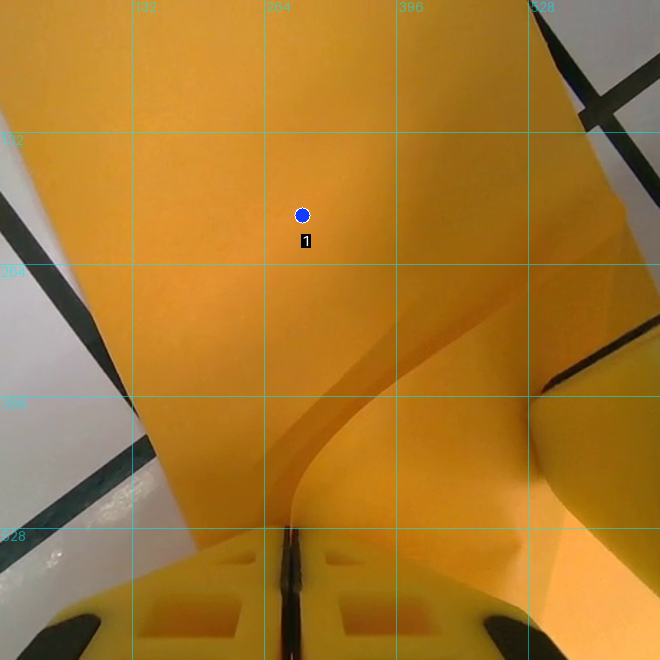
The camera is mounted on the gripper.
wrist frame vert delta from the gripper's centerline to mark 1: Up 0.05 meters.
